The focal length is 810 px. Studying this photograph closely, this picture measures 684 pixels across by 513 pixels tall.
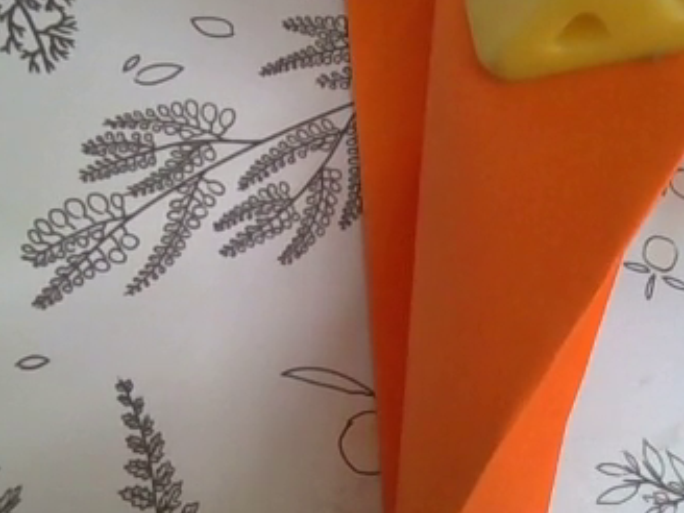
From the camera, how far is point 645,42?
7.4cm

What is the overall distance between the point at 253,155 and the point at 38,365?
37 millimetres

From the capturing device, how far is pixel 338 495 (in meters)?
0.10

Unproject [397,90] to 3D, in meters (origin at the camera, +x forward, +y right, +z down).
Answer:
(0.112, 0.008, -0.023)

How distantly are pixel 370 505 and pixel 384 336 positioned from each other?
21 mm

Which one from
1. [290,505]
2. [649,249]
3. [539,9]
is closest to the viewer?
[539,9]

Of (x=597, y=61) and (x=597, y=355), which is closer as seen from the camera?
(x=597, y=61)

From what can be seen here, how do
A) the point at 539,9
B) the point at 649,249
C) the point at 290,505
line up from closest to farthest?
1. the point at 539,9
2. the point at 290,505
3. the point at 649,249

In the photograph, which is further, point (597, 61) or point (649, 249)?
point (649, 249)

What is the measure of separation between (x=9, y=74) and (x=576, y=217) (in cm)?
7.0

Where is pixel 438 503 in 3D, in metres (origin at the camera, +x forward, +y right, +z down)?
(0.084, 0.010, 0.026)

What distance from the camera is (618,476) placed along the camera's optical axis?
107 mm

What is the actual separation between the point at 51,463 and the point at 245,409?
0.073ft

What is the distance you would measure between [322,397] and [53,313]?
33 mm

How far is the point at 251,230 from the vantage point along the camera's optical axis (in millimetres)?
104

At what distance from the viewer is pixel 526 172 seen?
3.27 inches

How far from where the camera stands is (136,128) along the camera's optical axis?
0.341 feet

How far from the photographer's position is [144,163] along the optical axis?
0.10 meters

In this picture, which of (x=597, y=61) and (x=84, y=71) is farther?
(x=84, y=71)

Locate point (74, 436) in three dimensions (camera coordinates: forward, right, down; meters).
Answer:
(0.092, -0.030, 0.020)

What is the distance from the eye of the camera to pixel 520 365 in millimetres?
80

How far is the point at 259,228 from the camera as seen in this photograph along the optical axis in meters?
0.10

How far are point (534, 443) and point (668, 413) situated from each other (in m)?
0.02
